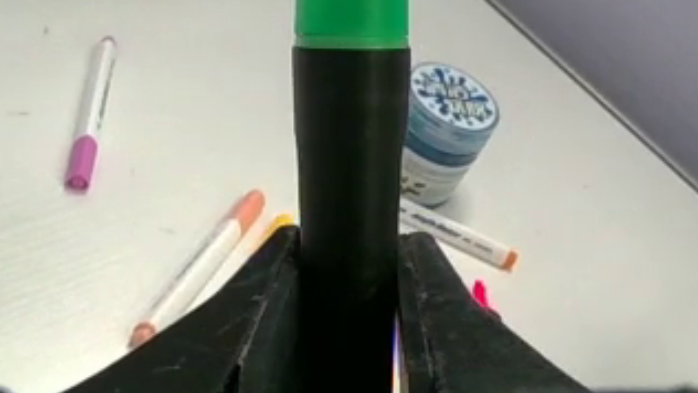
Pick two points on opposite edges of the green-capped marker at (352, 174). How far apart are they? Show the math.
Real size ≈ 1.4 cm
Endpoints: (299, 174), (398, 174)
Size in pixels = 398 - 299 = 99 px
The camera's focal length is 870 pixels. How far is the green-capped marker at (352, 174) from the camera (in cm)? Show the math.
Depth = focal length × real size / size in pixels = 870 × 1.4 / 99 = 12.3 cm
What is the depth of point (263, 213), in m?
0.494
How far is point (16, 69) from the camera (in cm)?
49.5
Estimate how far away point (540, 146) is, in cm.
66.6
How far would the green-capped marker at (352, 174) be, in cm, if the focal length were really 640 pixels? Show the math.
Depth = focal length × real size / size in pixels = 640 × 1.4 / 99 = 9.1 cm
